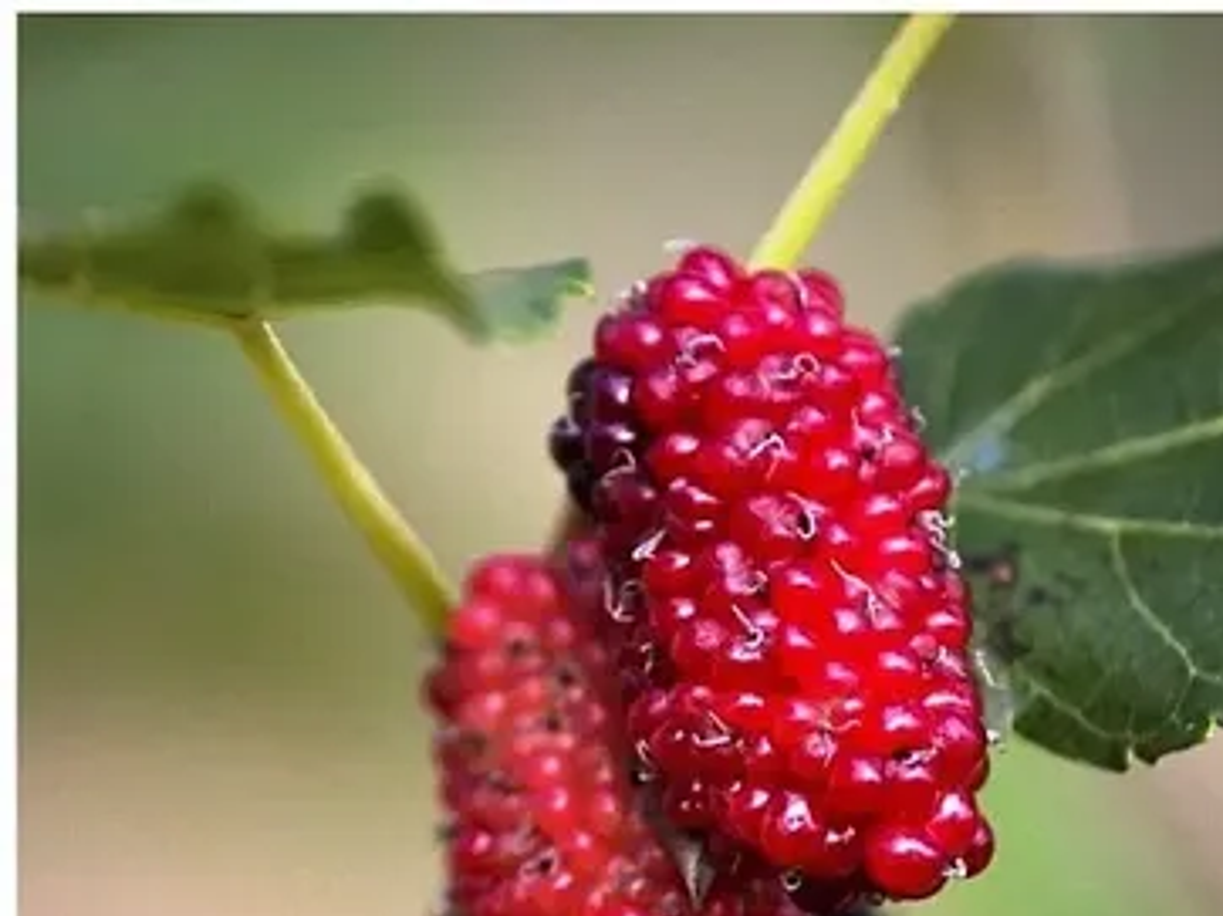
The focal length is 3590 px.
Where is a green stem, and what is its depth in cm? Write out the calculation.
Pixel: (349, 478)
Opposite edges: (244, 326), (447, 620)
Span in pixels = √((447 - 244)² + (620 - 326)²) = 357 px
Actual span ≈ 1.5 cm
Depth = focal length · actual span / span in pixels = 3590 · 1.5 / 357 = 15.1 cm
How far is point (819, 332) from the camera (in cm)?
14.3
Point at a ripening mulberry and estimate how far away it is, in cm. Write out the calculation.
Pixel: (782, 583)
Opposite edges: (680, 258), (876, 894)
Span in pixels = √((876 - 680)² + (894 - 258)²) = 666 px
Actual span ≈ 2.6 cm
Depth = focal length · actual span / span in pixels = 3590 · 2.6 / 666 = 14.0 cm
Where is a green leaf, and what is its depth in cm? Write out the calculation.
Pixel: (288, 268)
Opposite edges: (18, 255), (586, 288)
Span in pixels = √((586 - 18)² + (288 - 255)²) = 569 px
Actual span ≈ 2.1 cm
Depth = focal length · actual span / span in pixels = 3590 · 2.1 / 569 = 13.2 cm
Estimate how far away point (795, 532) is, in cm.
13.8
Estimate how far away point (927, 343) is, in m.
0.19
